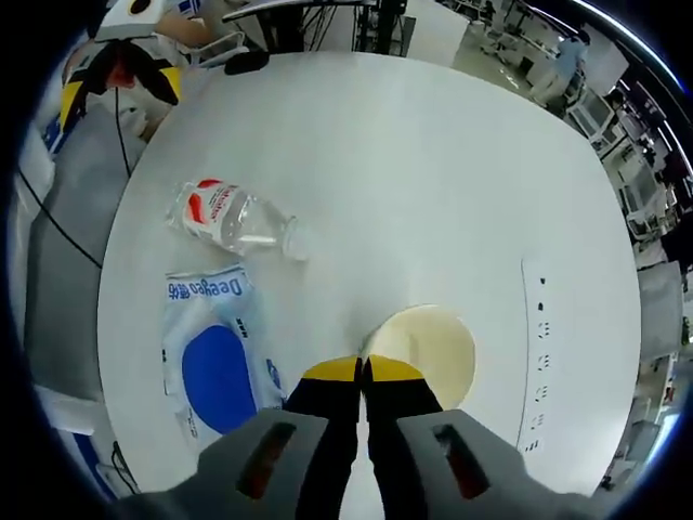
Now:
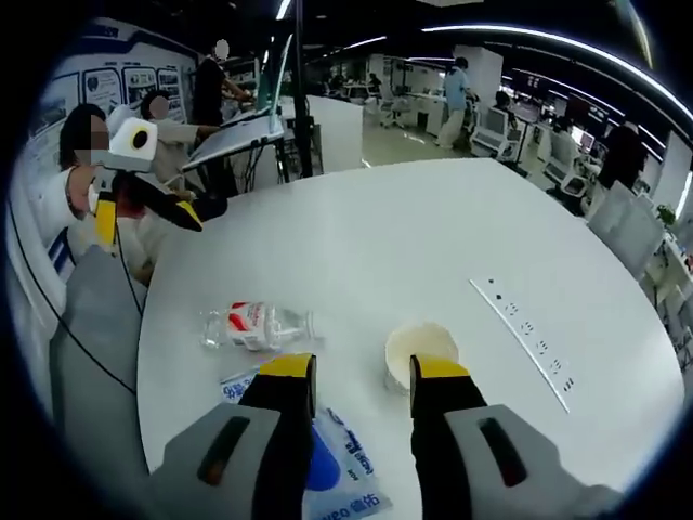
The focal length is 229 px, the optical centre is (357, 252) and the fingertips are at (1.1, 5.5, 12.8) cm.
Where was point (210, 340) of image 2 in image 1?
[172, 219]
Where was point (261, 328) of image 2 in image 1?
[219, 225]
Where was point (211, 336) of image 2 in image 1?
[173, 215]
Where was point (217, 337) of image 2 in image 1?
[173, 219]
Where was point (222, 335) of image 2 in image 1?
[178, 219]
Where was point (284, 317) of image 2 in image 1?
[264, 219]
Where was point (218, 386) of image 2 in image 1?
[165, 280]
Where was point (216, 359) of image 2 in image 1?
[176, 244]
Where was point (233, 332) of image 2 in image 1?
[188, 219]
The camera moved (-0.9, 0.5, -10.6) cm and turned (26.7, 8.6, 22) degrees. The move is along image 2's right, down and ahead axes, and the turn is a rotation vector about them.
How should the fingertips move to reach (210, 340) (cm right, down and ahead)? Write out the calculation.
Match in image 1: (172, 219)
Lens distortion: too large to triangulate
Depth ≈ 23.5 cm
Right of the camera ≈ -19.1 cm
Down from the camera ≈ 11.4 cm
From the fingertips = (right, down, depth) - fingertips = (-19.1, 11.4, 23.5) - (1.1, 5.5, 12.8) = (-20.2, 5.9, 10.7) cm
If I closed now, would that point be between the fingertips? no
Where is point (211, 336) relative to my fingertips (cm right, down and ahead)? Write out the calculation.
Match in image 1: (173, 215)
Lens distortion: too large to triangulate
Depth ≈ 23.2 cm
Right of the camera ≈ -18.5 cm
Down from the camera ≈ 10.6 cm
From the fingertips = (right, down, depth) - fingertips = (-18.5, 10.6, 23.2) - (1.1, 5.5, 12.8) = (-19.6, 5.1, 10.4) cm
If I closed now, would that point be between the fingertips? no
